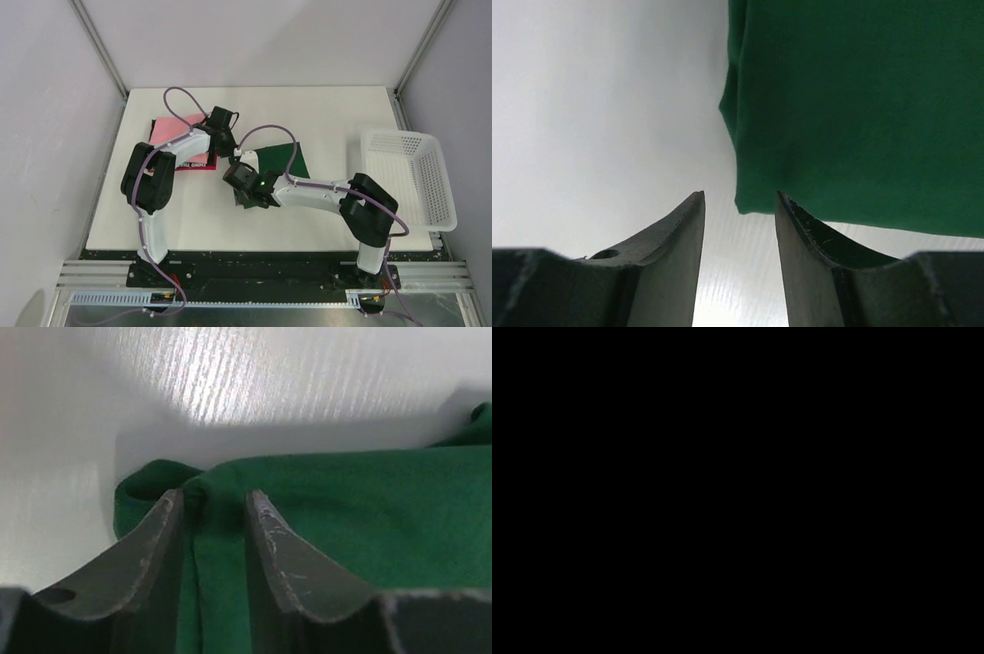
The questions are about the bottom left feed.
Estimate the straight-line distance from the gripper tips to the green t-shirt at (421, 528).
8.3 centimeters.

